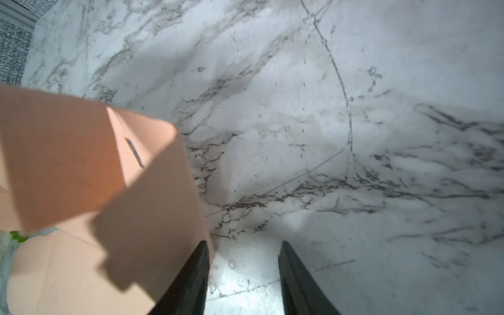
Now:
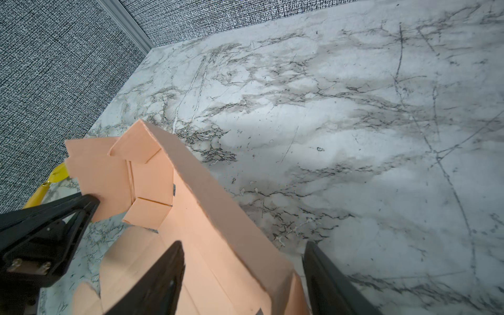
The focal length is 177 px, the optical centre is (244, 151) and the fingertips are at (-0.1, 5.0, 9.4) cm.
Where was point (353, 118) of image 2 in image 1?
[230, 12]
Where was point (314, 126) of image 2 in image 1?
[193, 42]
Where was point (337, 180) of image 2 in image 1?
[219, 99]
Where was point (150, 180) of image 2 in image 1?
out of view
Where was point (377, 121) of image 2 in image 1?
[253, 4]
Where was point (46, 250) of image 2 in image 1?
out of view
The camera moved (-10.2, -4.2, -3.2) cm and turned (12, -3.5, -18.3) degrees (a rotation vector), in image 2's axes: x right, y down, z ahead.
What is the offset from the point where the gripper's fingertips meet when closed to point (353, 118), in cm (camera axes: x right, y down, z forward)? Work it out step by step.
Same point in image 1: (230, 12)
Lens distortion: small
Corrected for the turn = (230, 12) rotated by (-12, 3.5, 18.3) degrees = (275, 67)
Shift in x = 275 - 353 = -78 px
Pixels from centre = 275 - 244 = 31 px
Depth = (focal length × move right - pixels from centre × move ahead) / shift = (177 × (-10.2) - 31 × (-3.2)) / (-78) = (-1805.4 - (-99.2)) / (-78) = -1706.2 / (-78) = 21.9 cm
Right of the camera ≈ 13.6 cm
Down from the camera ≈ -3.8 cm
Offset = (right, down, depth) - fingertips = (13.6, -3.8, 21.9) - (-0.1, 5.0, 9.4) = (13.7, -8.8, 12.5) cm
Between the fingers? no
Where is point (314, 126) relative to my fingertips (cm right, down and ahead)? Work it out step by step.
Same point in image 1: (193, 42)
Lens distortion: small
Corrected for the turn = (193, 42) rotated by (-12, 3.5, 18.3) degrees = (236, 81)
Shift in x = 236 - 314 = -78 px
Pixels from centre = 236 - 244 = -8 px
Depth = (focal length × move right - pixels from centre × move ahead) / shift = (177 × (-10.2) - (-8) × (-3.2)) / (-78) = (-1805.4 - 25.6) / (-78) = -1831 / (-78) = 23.5 cm
Right of the camera ≈ 9.4 cm
Down from the camera ≈ -3.1 cm
Offset = (right, down, depth) - fingertips = (9.4, -3.1, 23.5) - (-0.1, 5.0, 9.4) = (9.5, -8.1, 14.1) cm
Between the fingers? no
